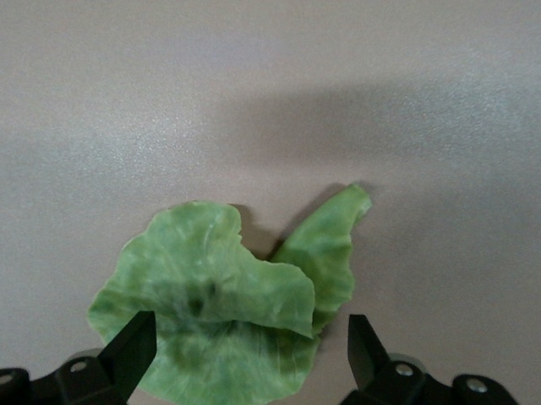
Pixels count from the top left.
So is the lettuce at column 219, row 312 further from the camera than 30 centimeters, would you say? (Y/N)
N

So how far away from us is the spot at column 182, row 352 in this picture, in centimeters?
The spot at column 182, row 352 sits about 16.4 centimeters away.

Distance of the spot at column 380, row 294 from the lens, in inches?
It's 6.3 inches away.

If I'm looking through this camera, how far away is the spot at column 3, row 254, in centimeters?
Roughly 15.9 centimeters from the viewpoint.

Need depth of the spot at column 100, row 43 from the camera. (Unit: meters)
Depth: 0.138 meters.

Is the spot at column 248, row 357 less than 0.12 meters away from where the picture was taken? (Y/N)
N

